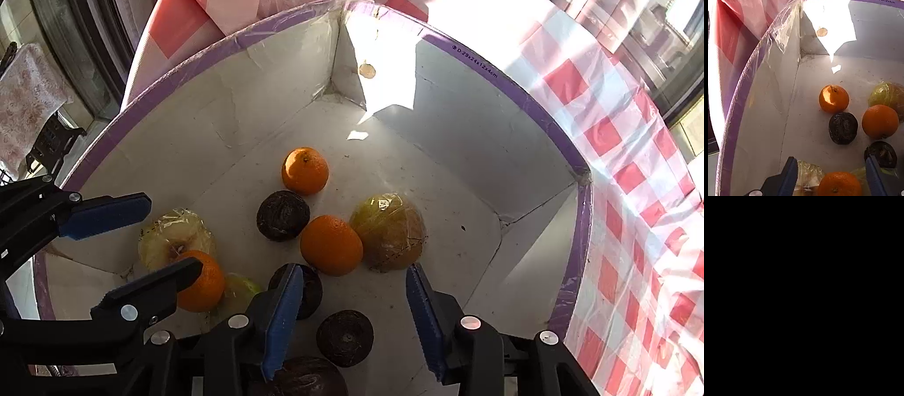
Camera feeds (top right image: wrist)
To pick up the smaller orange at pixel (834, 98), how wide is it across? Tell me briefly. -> 4.1 centimeters or so.
